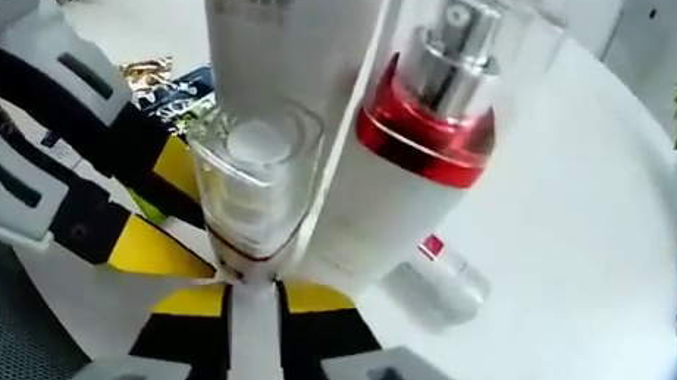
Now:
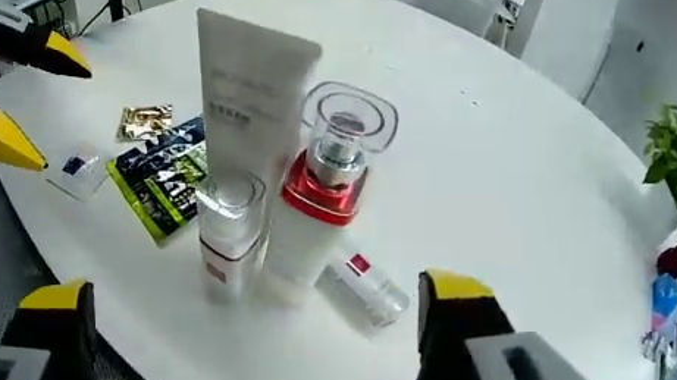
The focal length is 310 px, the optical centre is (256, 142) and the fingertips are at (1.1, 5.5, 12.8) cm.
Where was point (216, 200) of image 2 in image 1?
[230, 154]
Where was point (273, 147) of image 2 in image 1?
[337, 47]
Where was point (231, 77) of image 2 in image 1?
out of view
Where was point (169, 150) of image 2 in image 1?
[168, 107]
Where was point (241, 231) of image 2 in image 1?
[277, 208]
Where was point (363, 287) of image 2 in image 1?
[436, 274]
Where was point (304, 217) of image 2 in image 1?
[394, 170]
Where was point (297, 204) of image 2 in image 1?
[384, 147]
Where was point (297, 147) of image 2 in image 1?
[383, 42]
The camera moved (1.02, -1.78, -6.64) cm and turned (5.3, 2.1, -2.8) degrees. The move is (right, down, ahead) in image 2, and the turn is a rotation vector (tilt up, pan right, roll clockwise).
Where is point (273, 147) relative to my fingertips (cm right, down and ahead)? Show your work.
In image 1: (337, 47)
Lens distortion: small
Corrected for the turn = (337, 47) rotated by (-5.3, -2.1, 2.8) degrees = (327, 82)
Parallax in y = 82 - 147 = -65 px
Pixels from centre = 82 - 142 = -60 px
Depth = (focal length * move down - pixels from centre * move ahead) / parallax = (310 * (-1.78) - (-60) * (-6.64)) / (-65) = (-551.8 - 398.4) / (-65) = -950.2 / (-65) = 14.6 cm
Right of the camera = (x - centre x) * depth / focal length = (273 - 256) * 14.6 / 310 = 0.8 cm
Down from the camera = (y - centre y) * depth / focal length = (147 - 142) * 14.6 / 310 = 0.2 cm
Offset = (right, down, depth) - fingertips = (0.8, 0.2, 14.6) - (1.1, 5.5, 12.8) = (-0.3, -5.3, 1.8) cm
Between the fingers? no
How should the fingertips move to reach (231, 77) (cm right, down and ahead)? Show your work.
In image 1: out of view, so can't triangulate
Estimated depth: about 13.5 cm
Right of the camera = (x - centre x) * depth / focal length = (231 - 256) * 13.5 / 310 = -1.1 cm
Down from the camera = (y - centre y) * depth / focal length = (77 - 142) * 13.5 / 310 = -2.8 cm
Offset = (right, down, depth) - fingertips = (-1.1, -2.8, 13.5) - (1.1, 5.5, 12.8) = (-2.2, -8.3, 0.7) cm
Between the fingers? no
